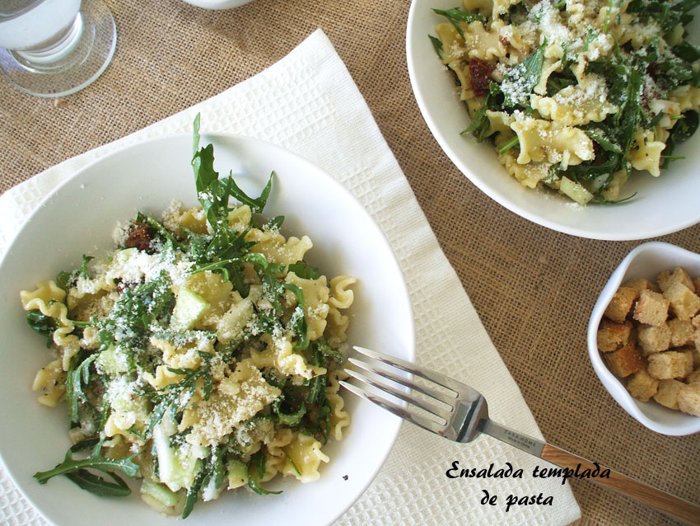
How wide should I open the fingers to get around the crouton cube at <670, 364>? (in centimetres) About 1.4 centimetres
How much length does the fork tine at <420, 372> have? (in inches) About 2.4 inches
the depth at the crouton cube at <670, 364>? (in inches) About 16.1 inches
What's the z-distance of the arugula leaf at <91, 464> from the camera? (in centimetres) About 34.9 centimetres
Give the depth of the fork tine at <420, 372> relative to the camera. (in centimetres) About 35.3 centimetres
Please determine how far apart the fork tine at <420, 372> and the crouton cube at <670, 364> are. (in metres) About 0.142 metres
